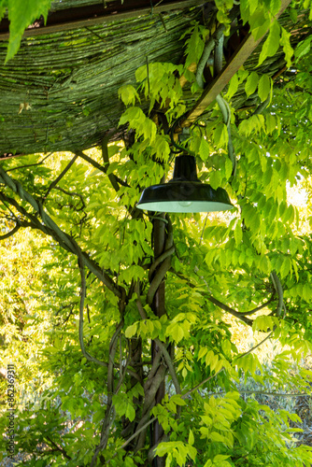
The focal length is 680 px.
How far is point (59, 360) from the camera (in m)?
3.425
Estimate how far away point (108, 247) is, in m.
3.059
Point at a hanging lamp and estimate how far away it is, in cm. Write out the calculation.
Position in the image: (184, 191)
Endpoints: (142, 192), (227, 193)
Size in pixels = √((227 - 142)² + (193 - 192)²) = 85 px
True size ≈ 27.5 cm
Depth = focal length × true size / size in pixels = 680 × 27.5 / 85 = 220.0 cm
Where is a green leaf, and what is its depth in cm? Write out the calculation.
Position in the image: (270, 43)
Endpoints: (259, 64), (277, 22)
Size in pixels = √((277 - 259)² + (64 - 22)²) = 46 px
True size ≈ 11.3 cm
Depth = focal length × true size / size in pixels = 680 × 11.3 / 46 = 167.0 cm
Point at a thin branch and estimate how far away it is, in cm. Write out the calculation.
Position in the image: (81, 312)
Endpoints: (78, 247), (91, 360)
Size in pixels = √((91 - 78)² + (360 - 247)²) = 114 px
True size ≈ 53.9 cm
Depth = focal length × true size / size in pixels = 680 × 53.9 / 114 = 321.5 cm
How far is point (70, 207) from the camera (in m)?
3.638
